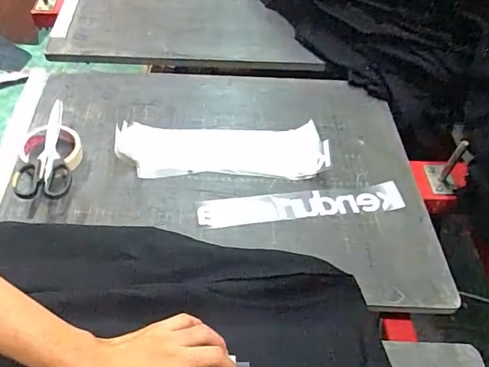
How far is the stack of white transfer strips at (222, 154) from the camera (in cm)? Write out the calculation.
Edges: (114, 151), (329, 150)
Real size: about 33.8 cm
Apparent size = sqrt((329 - 114)^2 + (151 - 150)^2) = 215 px
Focal length: about 450 px
Depth = focal length * real size / apparent size = 450 * 33.8 / 215 = 70.7 cm
